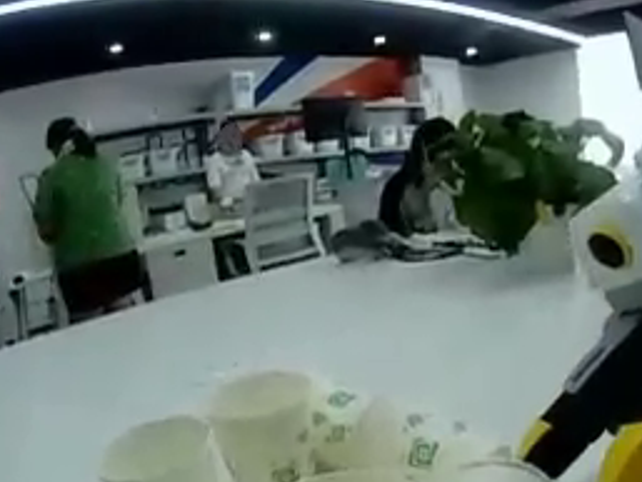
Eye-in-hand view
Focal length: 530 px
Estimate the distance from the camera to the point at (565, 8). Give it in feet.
16.8 ft
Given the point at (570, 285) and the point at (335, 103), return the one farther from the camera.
The point at (335, 103)
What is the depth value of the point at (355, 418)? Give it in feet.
1.1 ft
